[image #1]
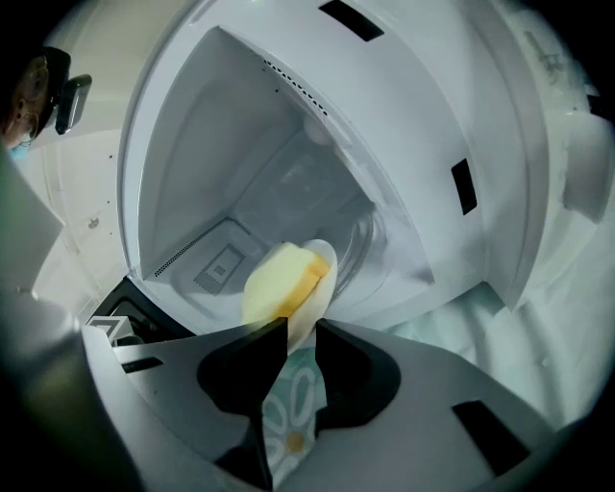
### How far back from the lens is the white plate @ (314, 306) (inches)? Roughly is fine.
5

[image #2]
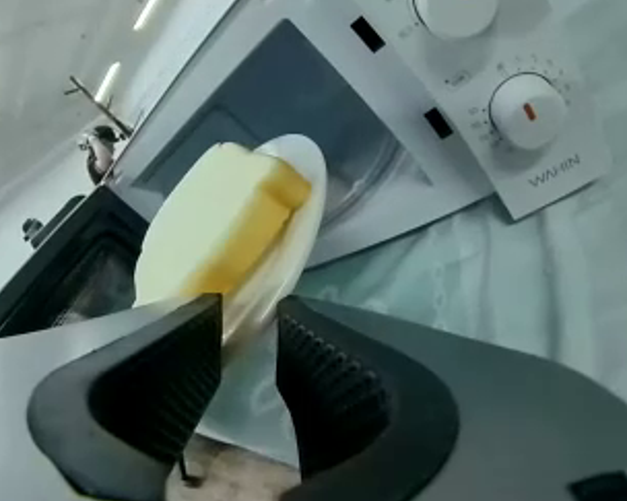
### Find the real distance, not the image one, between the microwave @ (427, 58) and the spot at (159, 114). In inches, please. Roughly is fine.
9

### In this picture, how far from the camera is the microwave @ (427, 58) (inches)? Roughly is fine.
6

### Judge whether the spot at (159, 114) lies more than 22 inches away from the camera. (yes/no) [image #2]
no

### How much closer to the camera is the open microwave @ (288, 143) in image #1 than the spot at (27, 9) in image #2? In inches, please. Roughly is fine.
63

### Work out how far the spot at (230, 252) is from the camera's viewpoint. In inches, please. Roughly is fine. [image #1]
13

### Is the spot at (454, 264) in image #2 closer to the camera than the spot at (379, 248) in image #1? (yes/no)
no

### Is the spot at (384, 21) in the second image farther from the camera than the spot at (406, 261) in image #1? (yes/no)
yes

